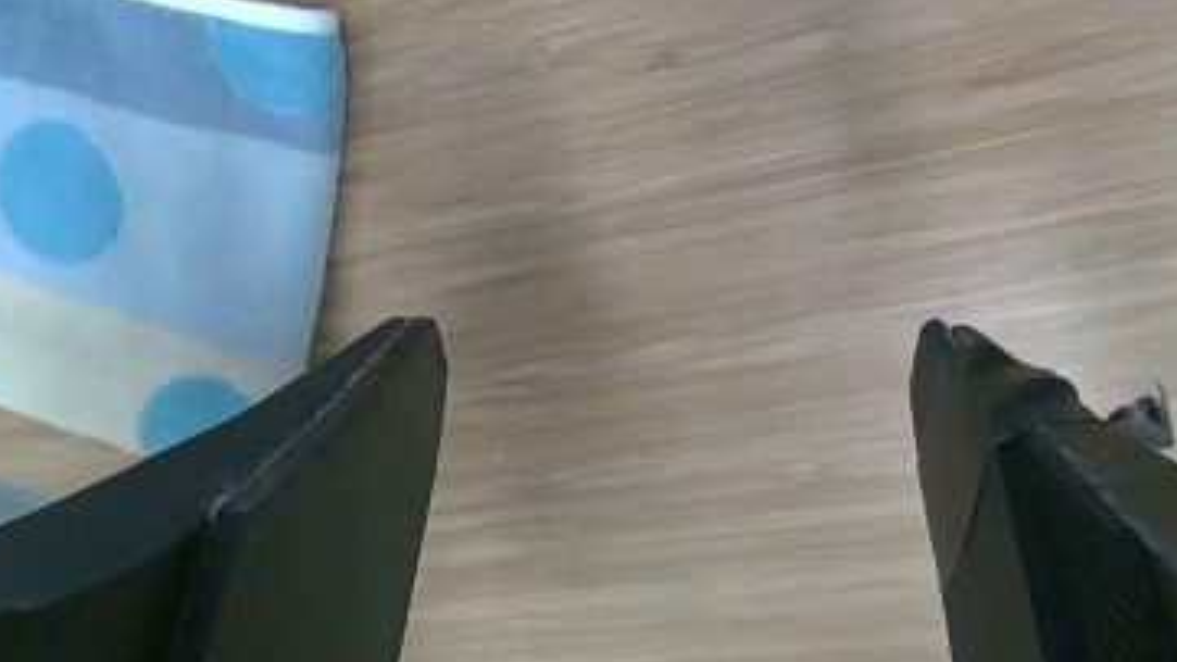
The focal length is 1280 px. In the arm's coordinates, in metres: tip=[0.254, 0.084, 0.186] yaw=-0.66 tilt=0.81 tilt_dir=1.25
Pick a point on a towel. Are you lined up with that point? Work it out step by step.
Towel: at (27, 177)
Going straight down, the gripper lands at: (923, 196)
Error right in the picture: about -0.260 m
Error up in the picture: about -0.003 m
Picture right, in the arm's axes = (cos(yaw), sin(yaw)) = (cos(-0.66), sin(-0.66)) = (0.790, -0.613)
Picture up, in the arm's axes = (-sin(yaw), cos(yaw)) = (0.613, 0.790)
Move = error right * picture right + error up * picture up = -0.260 * (0.790, -0.613) + (-0.003) * (0.613, 0.790) = (-0.207, 0.157) m
Goal = tip + move = (0.254, 0.084) + (-0.207, 0.157) = (0.047, 0.241) m
Length of the move = sqrt((-0.207)^2 + 0.157^2) = 0.260 m
Lined up (within 0.02 m)? 0.260 >= 0.02, so no
